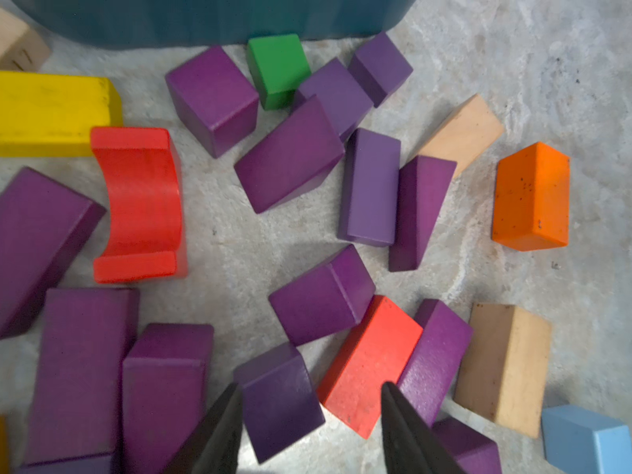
- distance from camera to the spot at pixel column 330, row 299 (millimetres): 123
- the spot at pixel column 622, row 20 compared to the spot at pixel column 100, row 317, nearer: spot at pixel column 100, row 317
- distance camera to the spot at pixel column 360, row 313 (millimetres): 123
- distance from the spot at pixel column 326, row 359 to the spot at pixel column 100, row 317 (millimetres): 103
- the spot at pixel column 330, row 299 distance from the spot at pixel column 360, row 313 (millimetres): 15
- depth order the spot at pixel column 326, row 359 vs the spot at pixel column 19, row 302 - farther: spot at pixel column 326, row 359
